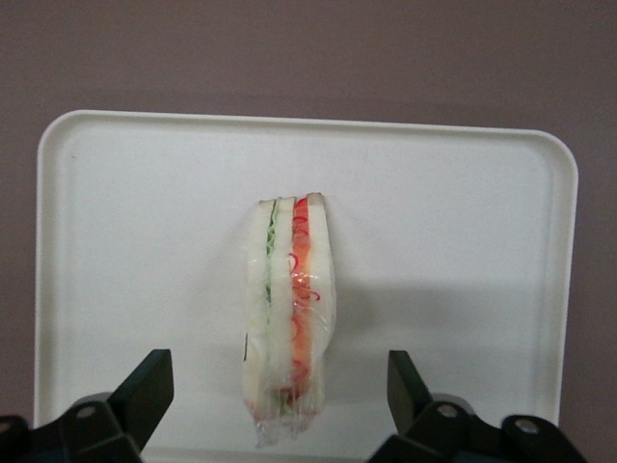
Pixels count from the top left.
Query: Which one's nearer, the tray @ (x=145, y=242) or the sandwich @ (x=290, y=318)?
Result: sandwich
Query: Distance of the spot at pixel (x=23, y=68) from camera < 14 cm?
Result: No.
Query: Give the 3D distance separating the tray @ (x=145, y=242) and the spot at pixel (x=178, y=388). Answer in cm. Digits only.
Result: 11.0
